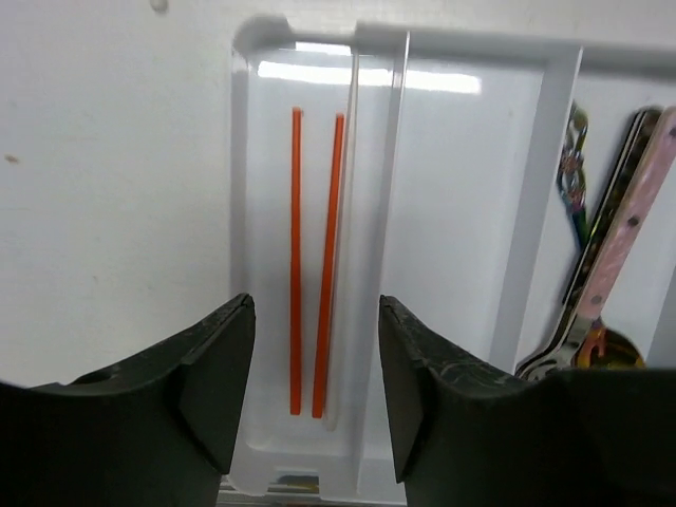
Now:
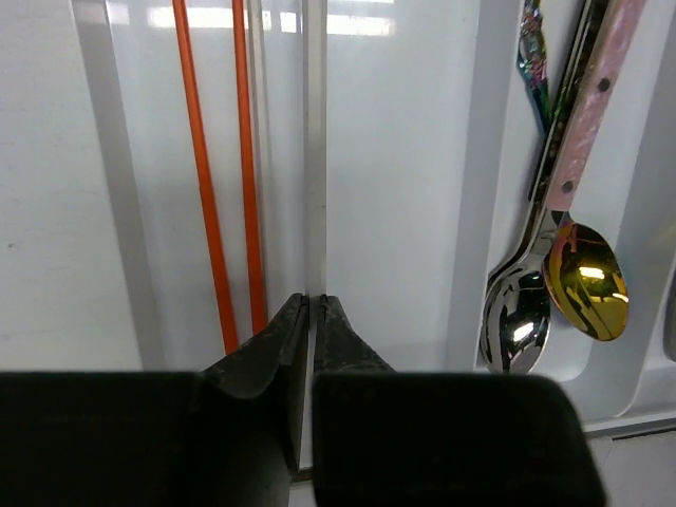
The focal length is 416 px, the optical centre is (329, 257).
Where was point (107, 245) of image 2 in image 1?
[214, 296]
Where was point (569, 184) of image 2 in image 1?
[598, 297]
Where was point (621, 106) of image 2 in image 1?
[656, 232]
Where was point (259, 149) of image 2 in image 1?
[339, 239]
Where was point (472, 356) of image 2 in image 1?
hidden
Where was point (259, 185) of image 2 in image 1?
[335, 266]
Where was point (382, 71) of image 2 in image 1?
[444, 189]
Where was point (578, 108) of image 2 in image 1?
[610, 235]
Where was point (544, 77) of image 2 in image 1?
[582, 206]
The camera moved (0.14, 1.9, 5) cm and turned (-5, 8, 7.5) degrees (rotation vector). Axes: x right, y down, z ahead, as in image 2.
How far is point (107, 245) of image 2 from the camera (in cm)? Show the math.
In image 1: (214, 296)
Lens distortion: small
With the camera's turn undone = (214, 296) rotated by (5, -8, -7.5) degrees = (154, 280)
Shift in x = 154 - 107 = 47 px
Pixels from centre = 154 - 329 = -175 px
Depth = (focal length · move right - pixels from centre · move ahead) / shift = (416 · 0.14 - (-175) · 5) / 47 = (58.24 - (-875)) / 47 = 933.24 / 47 = 19.9 cm
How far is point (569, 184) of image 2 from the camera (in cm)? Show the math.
In image 1: (598, 297)
Lens distortion: small
With the camera's turn undone = (598, 297) rotated by (5, -8, -7.5) degrees = (522, 230)
Shift in x = 522 - 569 = -47 px
Pixels from centre = 522 - 329 = 193 px
Depth = (focal length · move right - pixels from centre · move ahead) / shift = (416 · 0.14 - 193 · 5) / (-47) = (58.24 - 965) / (-47) = -906.76 / (-47) = 19.3 cm
